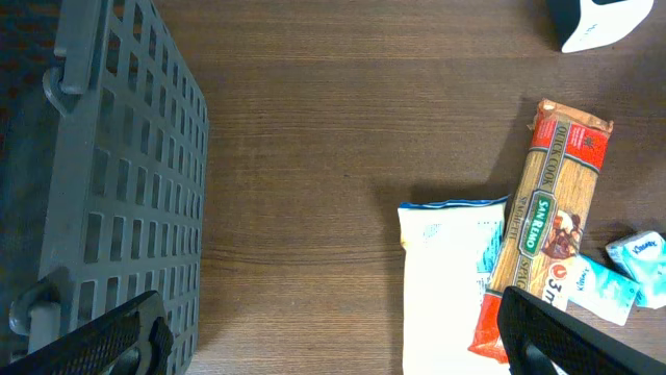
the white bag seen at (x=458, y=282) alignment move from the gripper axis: 5 inches to the right / 7 inches down
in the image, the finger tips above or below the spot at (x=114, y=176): below
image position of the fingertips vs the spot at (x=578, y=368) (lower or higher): higher
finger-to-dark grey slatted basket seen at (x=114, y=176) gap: 6 inches
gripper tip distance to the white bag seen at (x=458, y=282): 13 inches
